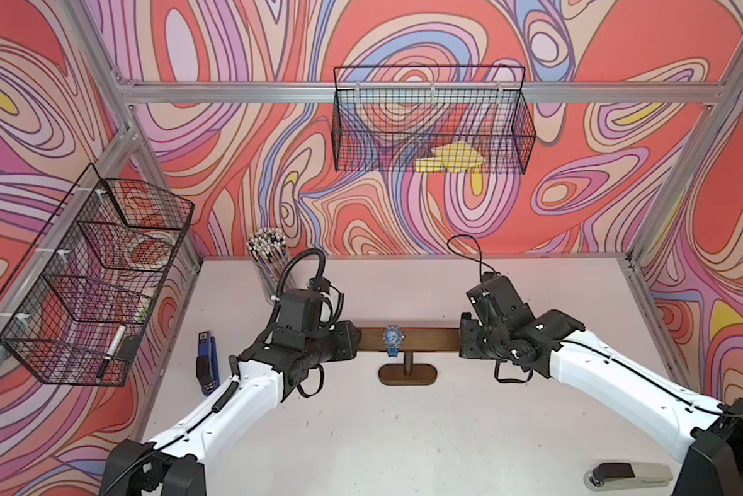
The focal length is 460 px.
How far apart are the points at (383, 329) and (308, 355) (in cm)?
22.8
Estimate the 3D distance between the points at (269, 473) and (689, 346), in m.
0.95
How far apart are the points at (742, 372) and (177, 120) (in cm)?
123.6
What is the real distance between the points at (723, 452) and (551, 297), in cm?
73.3
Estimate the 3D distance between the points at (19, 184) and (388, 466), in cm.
76.0
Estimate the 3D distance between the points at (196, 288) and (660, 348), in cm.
113.8
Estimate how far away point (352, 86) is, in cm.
88.9
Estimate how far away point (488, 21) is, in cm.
84.3
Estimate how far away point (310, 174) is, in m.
1.08
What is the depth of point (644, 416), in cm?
49.6
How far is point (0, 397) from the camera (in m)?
0.66
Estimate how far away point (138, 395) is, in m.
1.00
